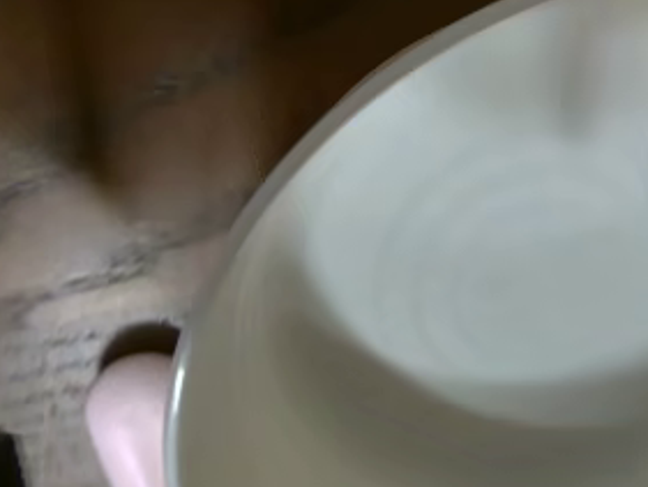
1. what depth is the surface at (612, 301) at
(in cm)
Around 13.9 cm.
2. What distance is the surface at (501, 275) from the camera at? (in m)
Around 0.134 m.
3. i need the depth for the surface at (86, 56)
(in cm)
Around 11.4 cm.
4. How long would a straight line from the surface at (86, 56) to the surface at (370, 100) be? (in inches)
Around 1.7 in.
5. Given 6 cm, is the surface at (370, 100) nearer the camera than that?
No.
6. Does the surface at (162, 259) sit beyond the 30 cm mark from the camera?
No.
